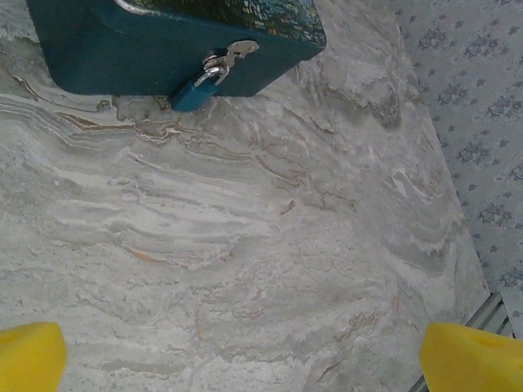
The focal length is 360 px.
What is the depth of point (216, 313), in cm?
22.0
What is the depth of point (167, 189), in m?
0.220
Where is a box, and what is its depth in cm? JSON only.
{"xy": [106, 45], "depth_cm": 16.3}
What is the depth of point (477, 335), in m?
0.078
